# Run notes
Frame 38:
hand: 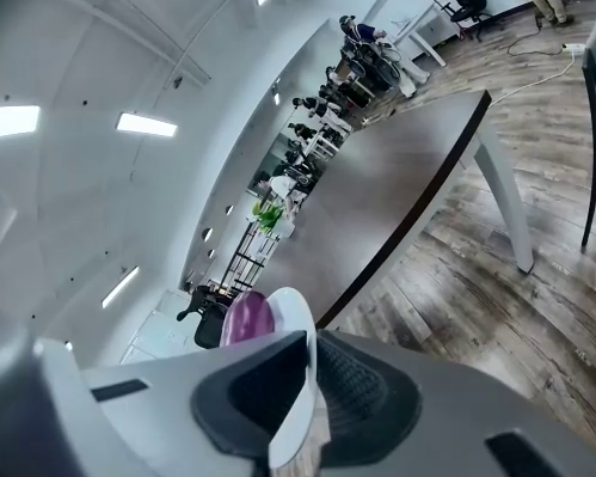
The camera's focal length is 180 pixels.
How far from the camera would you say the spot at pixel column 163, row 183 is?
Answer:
Its depth is about 12.0ft.
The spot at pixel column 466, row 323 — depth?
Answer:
It's roughly 1.8ft from the lens.
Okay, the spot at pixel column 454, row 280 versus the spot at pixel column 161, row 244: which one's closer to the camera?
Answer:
The spot at pixel column 454, row 280 is nearer the lens.
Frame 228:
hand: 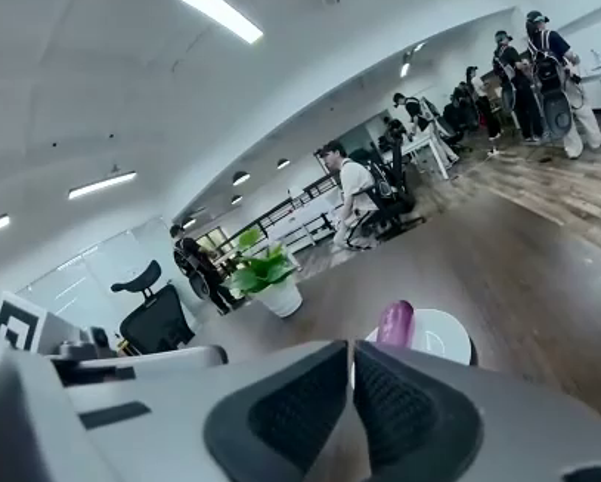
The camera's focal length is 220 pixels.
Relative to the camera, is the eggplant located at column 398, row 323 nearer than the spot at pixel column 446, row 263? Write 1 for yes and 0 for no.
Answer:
1
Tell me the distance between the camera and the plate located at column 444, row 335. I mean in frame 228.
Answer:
Around 0.7ft.
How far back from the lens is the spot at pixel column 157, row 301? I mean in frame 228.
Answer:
Depth: 4.9ft.
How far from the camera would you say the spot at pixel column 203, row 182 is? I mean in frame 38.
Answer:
Estimated at 13.1ft.
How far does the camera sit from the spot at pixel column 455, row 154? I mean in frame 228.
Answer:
Looks like 10.7ft.
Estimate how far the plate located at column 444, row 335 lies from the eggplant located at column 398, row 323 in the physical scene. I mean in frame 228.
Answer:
Around 0.2ft.
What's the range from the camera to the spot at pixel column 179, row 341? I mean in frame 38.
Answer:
Roughly 12.2ft.
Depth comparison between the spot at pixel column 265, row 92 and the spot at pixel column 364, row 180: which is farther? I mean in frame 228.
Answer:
It's the spot at pixel column 265, row 92.
